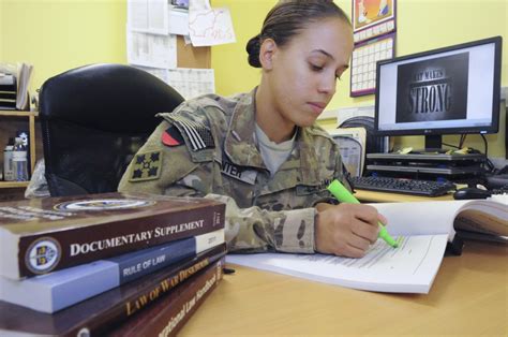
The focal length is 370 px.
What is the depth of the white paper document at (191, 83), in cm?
209.4
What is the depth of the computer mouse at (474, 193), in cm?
85.5
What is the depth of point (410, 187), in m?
1.095
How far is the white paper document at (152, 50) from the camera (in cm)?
197.2
